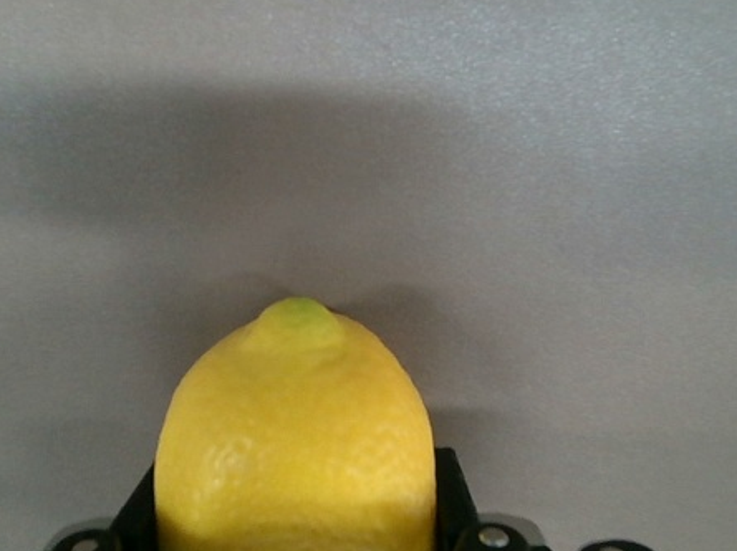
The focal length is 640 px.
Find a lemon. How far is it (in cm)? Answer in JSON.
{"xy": [295, 477], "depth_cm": 10.9}
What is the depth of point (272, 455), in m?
0.110
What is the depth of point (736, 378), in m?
0.158
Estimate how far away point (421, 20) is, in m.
0.143
